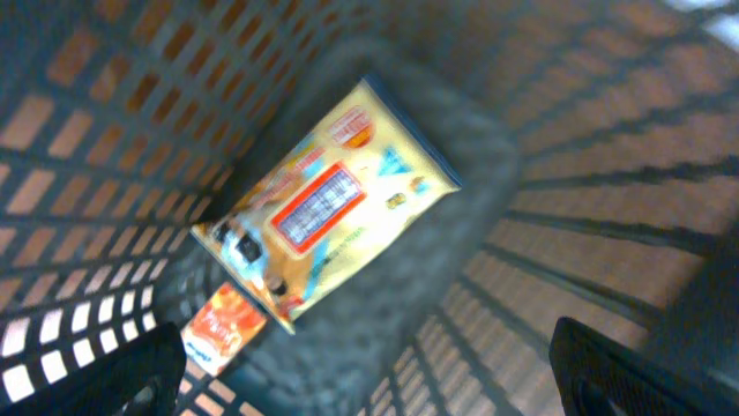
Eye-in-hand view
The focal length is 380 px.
The side-to-side move that centers the gripper on the yellow packet at [363, 175] is 0.6cm to the left.
The remaining forward travel before the fingers are even with the yellow packet at [363, 175] is 24.0cm.
